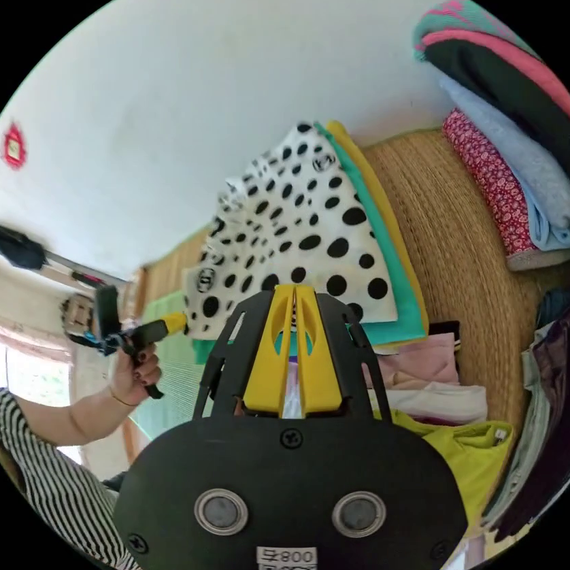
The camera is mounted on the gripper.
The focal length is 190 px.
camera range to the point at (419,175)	33.3 cm
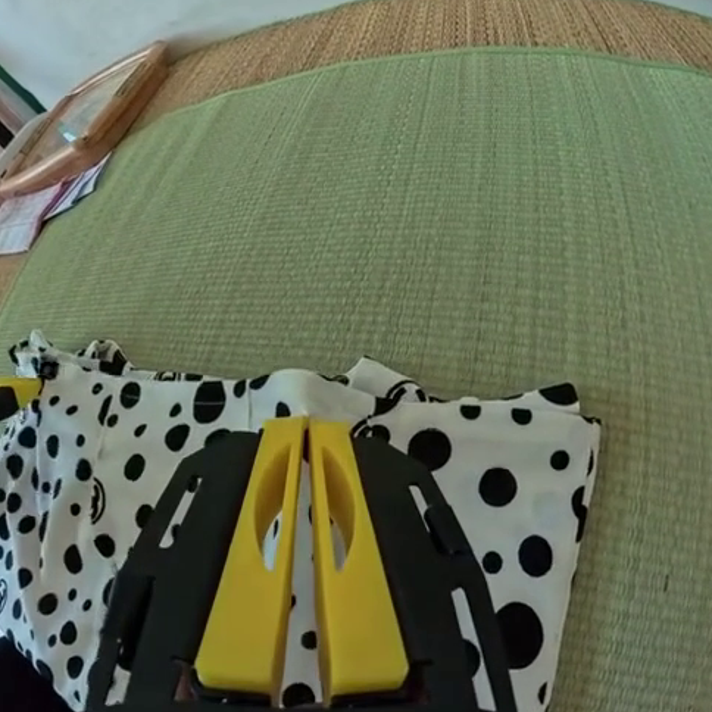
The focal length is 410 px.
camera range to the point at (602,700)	15.4 cm
